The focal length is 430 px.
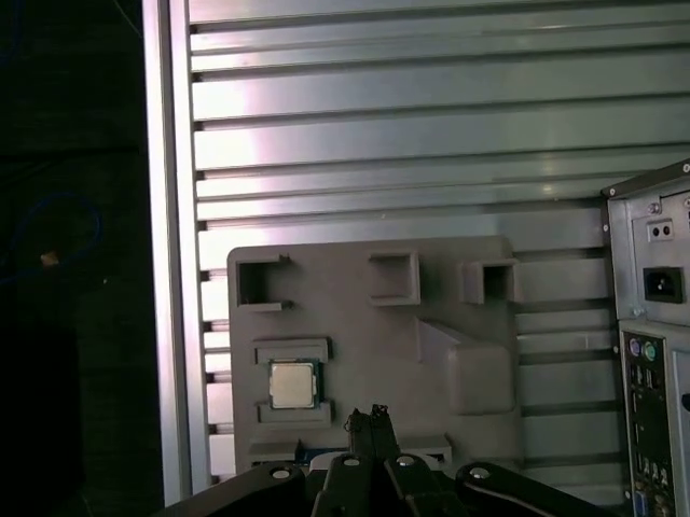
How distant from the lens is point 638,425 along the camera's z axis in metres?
0.301

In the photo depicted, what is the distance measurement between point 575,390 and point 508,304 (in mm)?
86

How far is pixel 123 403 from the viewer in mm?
1176

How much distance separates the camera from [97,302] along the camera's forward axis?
118.9 centimetres

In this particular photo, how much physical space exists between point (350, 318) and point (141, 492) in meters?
1.179

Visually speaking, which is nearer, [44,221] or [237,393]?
[237,393]

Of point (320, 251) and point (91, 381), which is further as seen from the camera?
point (91, 381)

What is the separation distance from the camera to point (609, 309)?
32.9 cm

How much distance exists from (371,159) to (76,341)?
1.189 metres

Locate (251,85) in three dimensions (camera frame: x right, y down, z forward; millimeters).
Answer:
(-75, -142, 338)

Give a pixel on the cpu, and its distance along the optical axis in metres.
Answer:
(291, 383), 0.310 metres

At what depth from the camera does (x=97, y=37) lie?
3.976 ft

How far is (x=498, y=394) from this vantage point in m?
0.183

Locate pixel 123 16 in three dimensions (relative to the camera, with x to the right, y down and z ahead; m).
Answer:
(-0.639, -0.712, 1.213)

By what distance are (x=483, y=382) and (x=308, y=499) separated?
103 millimetres

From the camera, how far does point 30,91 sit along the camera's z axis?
1209 millimetres

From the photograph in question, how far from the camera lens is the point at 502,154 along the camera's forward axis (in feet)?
1.098
